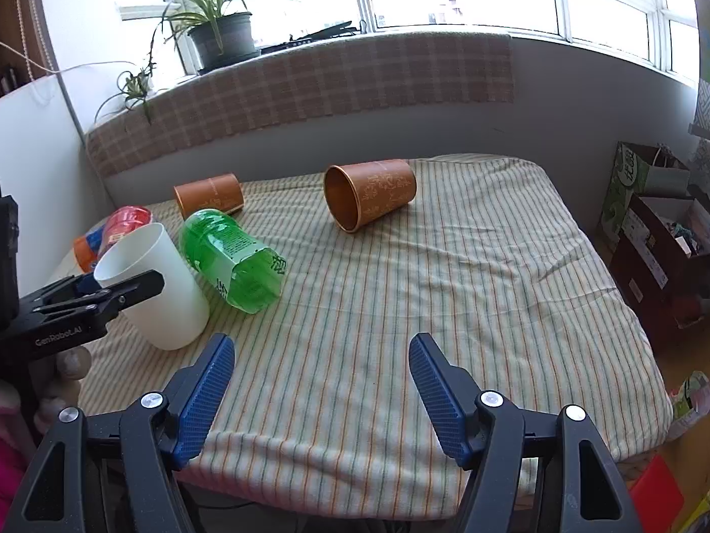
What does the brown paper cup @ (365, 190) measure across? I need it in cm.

5.8 centimeters wide.

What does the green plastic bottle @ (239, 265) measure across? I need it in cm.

5.2 centimeters wide.

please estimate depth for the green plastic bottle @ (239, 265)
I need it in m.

It's roughly 0.237 meters from the lens.

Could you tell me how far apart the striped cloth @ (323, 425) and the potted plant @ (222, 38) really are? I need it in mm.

Around 680 millimeters, point to point.

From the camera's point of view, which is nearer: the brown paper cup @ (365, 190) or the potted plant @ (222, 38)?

The nearer one is the brown paper cup.

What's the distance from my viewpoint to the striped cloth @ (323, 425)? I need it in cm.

It's 18.0 centimeters away.

